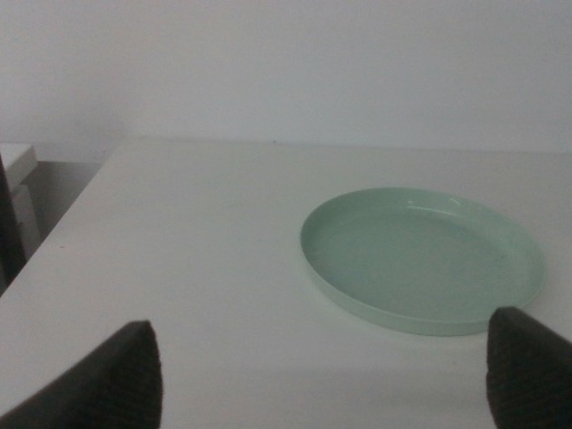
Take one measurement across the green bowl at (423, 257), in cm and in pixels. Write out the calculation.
Actual size ≈ 18.2 cm
Edge pixels: (300, 237), (541, 286)
Apparent size = √((541 - 300)² + (286 - 237)²) = 246 px
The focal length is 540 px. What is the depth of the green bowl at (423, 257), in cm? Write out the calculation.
Depth = focal length × actual size / apparent size = 540 × 18.2 / 246 = 40.0 cm
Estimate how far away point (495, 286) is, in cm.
40.0
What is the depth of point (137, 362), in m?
0.10
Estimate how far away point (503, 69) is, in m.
0.58
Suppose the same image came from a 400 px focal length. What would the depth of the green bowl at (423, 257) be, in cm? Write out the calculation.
Depth = focal length × actual size / apparent size = 400 × 18.2 / 246 = 29.6 cm
